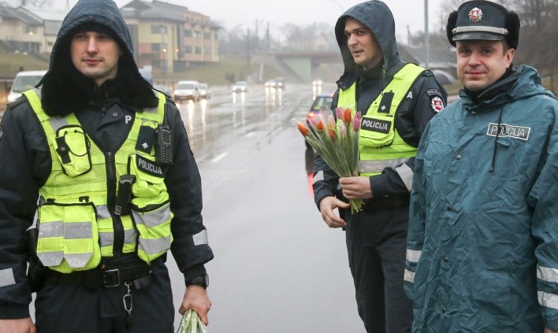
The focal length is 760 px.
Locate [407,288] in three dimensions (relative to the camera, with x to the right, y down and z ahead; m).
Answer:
(0.55, 0.52, 3.21)

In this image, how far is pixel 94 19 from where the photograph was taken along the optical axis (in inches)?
117

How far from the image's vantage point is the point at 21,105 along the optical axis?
117 inches

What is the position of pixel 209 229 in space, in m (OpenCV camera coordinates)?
(-0.90, 0.81, 9.77)

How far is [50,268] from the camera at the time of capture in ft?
9.49

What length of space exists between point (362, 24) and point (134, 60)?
1.31 meters

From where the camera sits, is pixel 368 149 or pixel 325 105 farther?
pixel 325 105

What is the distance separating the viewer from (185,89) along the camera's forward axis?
60210mm

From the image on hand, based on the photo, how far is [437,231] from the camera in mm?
2871

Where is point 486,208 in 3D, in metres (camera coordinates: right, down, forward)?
(0.74, 0.15, 2.69)

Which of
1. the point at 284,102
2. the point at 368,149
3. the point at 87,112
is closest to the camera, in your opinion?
the point at 87,112

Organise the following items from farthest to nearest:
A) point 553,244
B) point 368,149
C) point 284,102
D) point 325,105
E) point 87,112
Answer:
point 284,102
point 325,105
point 368,149
point 87,112
point 553,244

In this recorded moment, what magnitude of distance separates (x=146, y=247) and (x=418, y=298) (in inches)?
43.0

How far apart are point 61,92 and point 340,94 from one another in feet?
5.82

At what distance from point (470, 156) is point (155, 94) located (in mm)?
1314

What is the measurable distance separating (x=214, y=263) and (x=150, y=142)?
5.13 metres

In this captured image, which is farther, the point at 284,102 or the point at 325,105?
the point at 284,102

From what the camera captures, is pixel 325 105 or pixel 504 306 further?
pixel 325 105

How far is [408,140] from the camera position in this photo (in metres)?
3.86

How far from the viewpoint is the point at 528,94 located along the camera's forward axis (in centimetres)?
276

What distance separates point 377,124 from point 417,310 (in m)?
1.16

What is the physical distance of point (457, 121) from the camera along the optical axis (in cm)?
295

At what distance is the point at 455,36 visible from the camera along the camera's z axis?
2.92 meters
